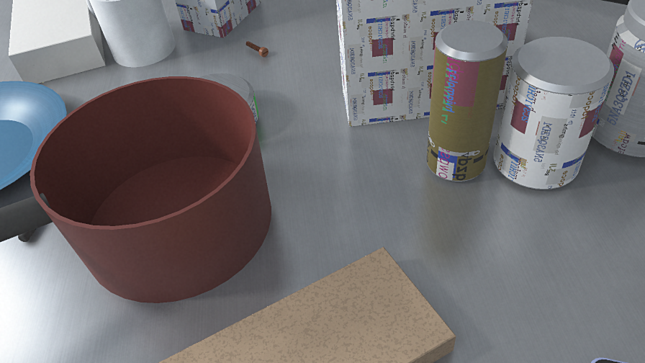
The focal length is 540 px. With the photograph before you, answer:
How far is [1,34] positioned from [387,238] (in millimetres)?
631

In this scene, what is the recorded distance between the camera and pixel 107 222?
48.3 cm

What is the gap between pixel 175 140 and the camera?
518mm

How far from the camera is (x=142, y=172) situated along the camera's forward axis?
0.52 m

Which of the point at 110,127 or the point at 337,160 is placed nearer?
the point at 110,127

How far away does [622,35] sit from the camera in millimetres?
438

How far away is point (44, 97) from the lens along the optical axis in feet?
1.96

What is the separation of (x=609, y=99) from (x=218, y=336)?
1.238ft

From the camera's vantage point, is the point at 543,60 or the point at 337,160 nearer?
the point at 543,60

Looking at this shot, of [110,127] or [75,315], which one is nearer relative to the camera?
[75,315]

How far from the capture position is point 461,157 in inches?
18.13

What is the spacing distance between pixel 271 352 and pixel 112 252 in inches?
5.09

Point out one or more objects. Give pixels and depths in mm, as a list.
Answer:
- box (54, 39): 637 mm
- can (464, 98): 416 mm
- bolt (261, 50): 645 mm

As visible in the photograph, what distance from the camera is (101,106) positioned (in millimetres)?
465

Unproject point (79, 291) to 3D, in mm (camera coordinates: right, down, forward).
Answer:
(-196, 89, 439)

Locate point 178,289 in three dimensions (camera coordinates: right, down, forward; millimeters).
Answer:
(-110, 83, 415)

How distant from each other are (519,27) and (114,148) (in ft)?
1.25

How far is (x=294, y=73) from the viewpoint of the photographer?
625 mm
